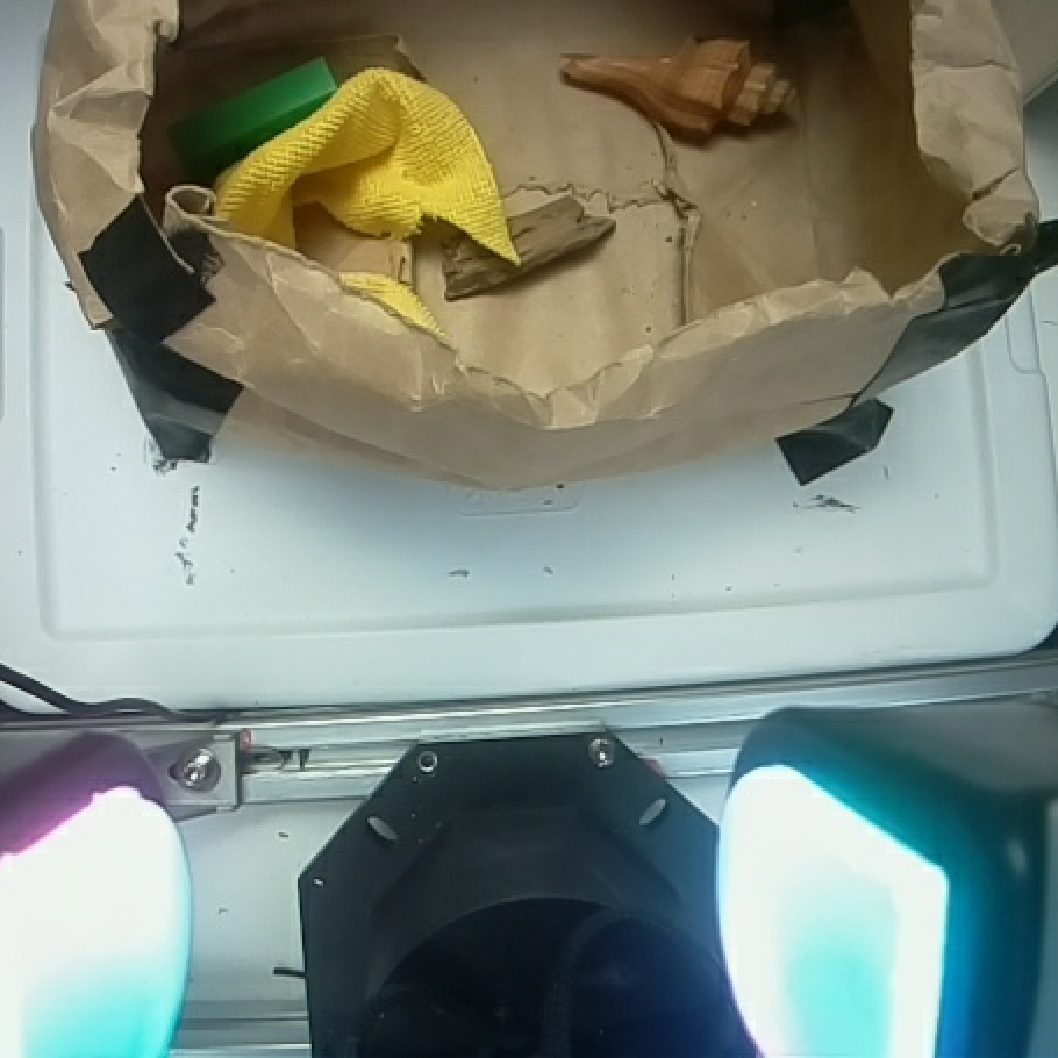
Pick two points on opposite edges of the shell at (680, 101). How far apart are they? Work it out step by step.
Actual size ~ 3.2 cm
Endpoints: (674, 52), (686, 140)
Apparent size = sqrt((686 - 674)**2 + (140 - 52)**2) = 89 px
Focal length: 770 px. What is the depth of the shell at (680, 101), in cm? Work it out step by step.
Depth = focal length * actual size / apparent size = 770 * 3.2 / 89 = 27.7 cm
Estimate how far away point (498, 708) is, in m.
0.280
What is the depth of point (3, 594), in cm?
28.6
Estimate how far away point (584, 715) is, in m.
0.278
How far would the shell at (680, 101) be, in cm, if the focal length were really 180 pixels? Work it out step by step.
Depth = focal length * actual size / apparent size = 180 * 3.2 / 89 = 6.5 cm
